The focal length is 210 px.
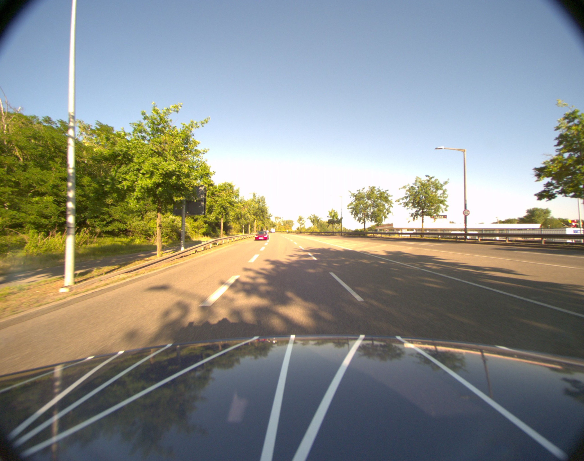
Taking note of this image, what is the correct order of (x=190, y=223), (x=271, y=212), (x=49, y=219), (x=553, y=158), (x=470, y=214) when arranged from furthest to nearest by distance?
(x=271, y=212), (x=190, y=223), (x=470, y=214), (x=49, y=219), (x=553, y=158)

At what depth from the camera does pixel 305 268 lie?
8.74 metres

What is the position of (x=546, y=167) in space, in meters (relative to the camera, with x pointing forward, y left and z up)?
(11.86, -14.68, 3.79)

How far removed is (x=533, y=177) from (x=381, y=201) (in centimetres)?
2081

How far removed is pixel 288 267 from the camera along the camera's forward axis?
9266 mm

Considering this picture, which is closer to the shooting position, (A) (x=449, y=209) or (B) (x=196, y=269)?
(B) (x=196, y=269)

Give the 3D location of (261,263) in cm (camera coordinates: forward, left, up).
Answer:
(1059, 162, -158)

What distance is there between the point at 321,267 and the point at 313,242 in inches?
605

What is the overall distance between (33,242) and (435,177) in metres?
31.6

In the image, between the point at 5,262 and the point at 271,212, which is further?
the point at 271,212

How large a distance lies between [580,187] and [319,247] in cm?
1582

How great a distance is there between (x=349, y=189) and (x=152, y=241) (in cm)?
3034

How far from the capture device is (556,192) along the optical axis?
13.0 metres

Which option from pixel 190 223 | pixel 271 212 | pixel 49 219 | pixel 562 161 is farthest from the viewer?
pixel 271 212

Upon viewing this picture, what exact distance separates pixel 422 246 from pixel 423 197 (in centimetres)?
1051

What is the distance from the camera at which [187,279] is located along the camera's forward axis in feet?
24.2

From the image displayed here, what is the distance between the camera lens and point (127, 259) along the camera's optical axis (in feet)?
37.0

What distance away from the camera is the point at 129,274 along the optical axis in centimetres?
727

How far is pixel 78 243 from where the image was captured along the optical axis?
14521 mm

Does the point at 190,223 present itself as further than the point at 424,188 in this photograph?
Yes

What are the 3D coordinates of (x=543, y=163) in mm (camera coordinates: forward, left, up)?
(11783, -14404, 3962)

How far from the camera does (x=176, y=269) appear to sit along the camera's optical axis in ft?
30.3

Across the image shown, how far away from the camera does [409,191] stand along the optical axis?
2387cm
